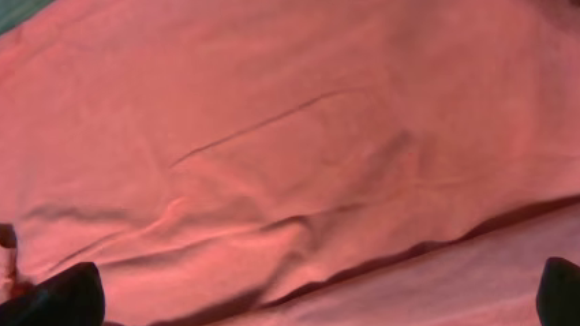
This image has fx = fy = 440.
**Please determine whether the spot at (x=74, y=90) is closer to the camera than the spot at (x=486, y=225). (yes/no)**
no

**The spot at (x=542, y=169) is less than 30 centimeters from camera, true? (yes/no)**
yes

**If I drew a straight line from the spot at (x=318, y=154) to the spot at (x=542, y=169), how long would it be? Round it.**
About 12 centimeters, straight-line.

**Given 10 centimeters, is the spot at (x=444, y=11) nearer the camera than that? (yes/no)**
no

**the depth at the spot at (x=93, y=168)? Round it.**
31 centimeters or so.

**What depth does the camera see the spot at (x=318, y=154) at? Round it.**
I'd estimate 26 centimeters.

